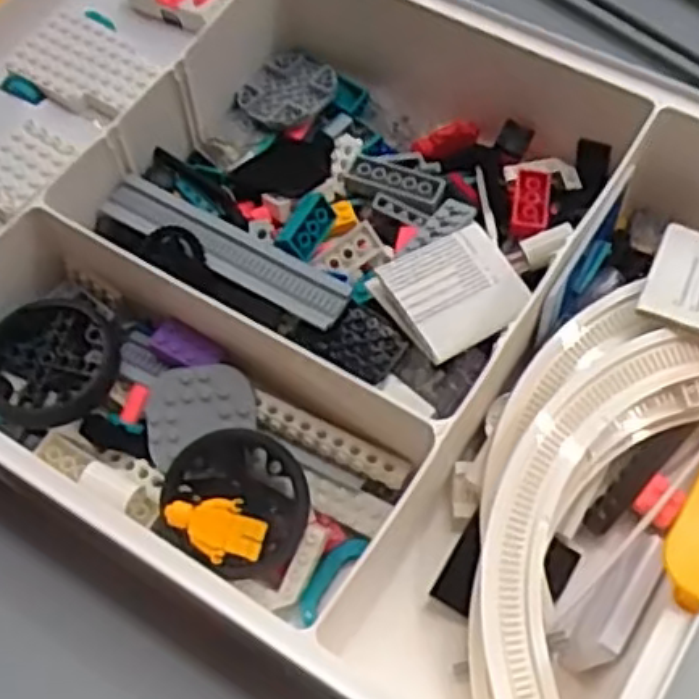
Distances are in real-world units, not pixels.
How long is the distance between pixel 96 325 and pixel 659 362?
0.797 feet

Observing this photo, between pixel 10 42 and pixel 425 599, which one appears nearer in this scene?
pixel 425 599

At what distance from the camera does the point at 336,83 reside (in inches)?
19.16

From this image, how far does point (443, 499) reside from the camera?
392mm

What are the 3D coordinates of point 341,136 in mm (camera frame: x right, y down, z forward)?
(-4, -107, 472)

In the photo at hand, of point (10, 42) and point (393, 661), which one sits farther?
point (10, 42)

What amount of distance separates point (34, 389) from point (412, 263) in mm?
174

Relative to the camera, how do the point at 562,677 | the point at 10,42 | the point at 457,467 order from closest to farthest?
the point at 562,677
the point at 457,467
the point at 10,42

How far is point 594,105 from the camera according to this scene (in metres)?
0.44

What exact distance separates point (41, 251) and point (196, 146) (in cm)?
10.9

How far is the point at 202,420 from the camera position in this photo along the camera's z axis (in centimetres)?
38.5

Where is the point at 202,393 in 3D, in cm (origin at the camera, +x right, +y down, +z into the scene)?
(-6.2, 1.9, 38.5)

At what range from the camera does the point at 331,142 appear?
468mm

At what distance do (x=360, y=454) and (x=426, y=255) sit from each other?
93mm

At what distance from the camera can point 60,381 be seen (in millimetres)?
396

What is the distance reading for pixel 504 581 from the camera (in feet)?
1.15

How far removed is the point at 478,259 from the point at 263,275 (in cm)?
9.6

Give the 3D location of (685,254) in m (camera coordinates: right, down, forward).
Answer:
(0.150, -0.042, 0.412)

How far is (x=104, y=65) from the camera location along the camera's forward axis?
456 millimetres

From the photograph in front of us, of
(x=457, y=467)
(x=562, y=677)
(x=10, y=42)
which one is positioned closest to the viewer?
(x=562, y=677)

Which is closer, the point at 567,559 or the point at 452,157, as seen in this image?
the point at 567,559

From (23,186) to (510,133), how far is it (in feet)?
0.77

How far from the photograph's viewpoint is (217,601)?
0.31m
